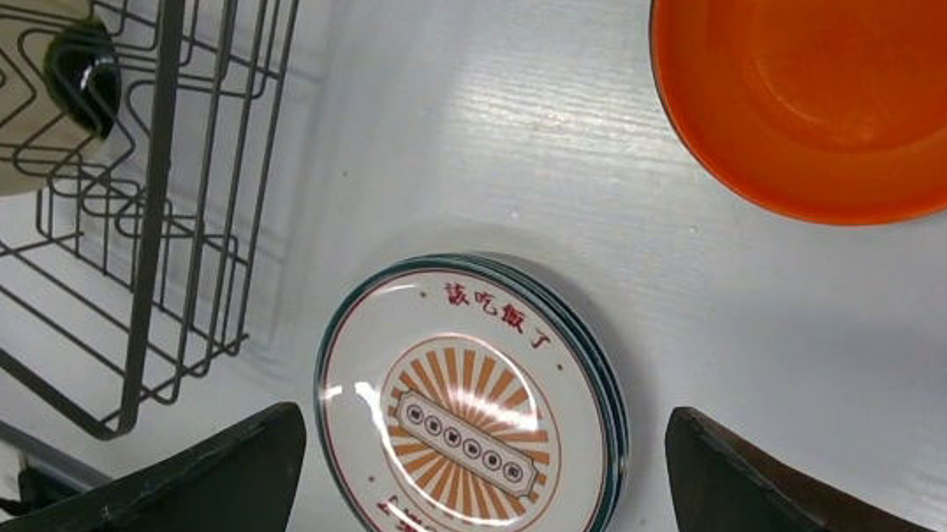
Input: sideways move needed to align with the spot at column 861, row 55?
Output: right: 13.6 cm
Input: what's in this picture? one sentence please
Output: a gripper is over a stack of white plates with dark green rims and a sunburst design, on a pale surface with an orange dish at the upper right and a dark wire rack on the left.
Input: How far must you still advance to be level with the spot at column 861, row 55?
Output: 16.1 cm
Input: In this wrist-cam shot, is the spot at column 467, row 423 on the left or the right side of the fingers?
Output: left
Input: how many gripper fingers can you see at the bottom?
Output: two fingers
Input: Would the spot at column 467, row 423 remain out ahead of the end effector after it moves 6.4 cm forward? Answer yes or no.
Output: yes
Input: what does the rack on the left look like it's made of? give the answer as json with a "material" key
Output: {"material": "metal wire"}
